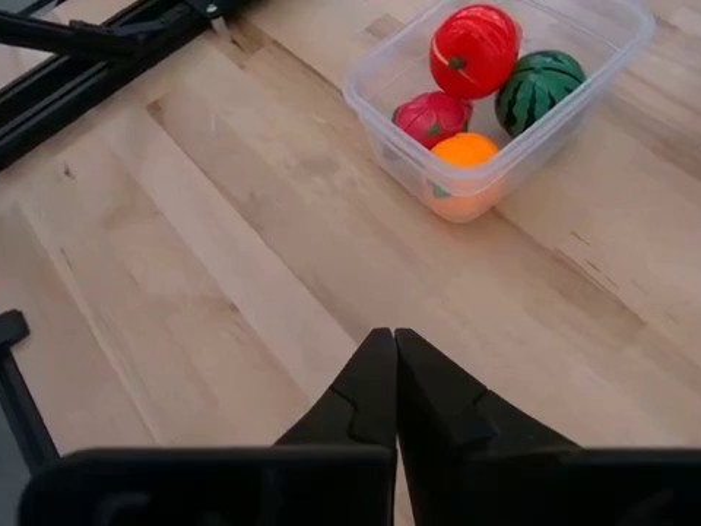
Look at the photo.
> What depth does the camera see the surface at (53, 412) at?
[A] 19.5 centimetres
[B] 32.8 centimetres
B
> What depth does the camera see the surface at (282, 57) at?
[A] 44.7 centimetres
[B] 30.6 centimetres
A
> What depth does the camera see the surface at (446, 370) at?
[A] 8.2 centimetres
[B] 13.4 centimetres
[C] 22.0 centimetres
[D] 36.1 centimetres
A
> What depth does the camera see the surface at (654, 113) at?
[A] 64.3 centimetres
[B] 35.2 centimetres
B
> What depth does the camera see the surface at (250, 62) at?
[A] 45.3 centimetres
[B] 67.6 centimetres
A
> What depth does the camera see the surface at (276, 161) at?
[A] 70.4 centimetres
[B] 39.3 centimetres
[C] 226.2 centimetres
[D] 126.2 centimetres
B
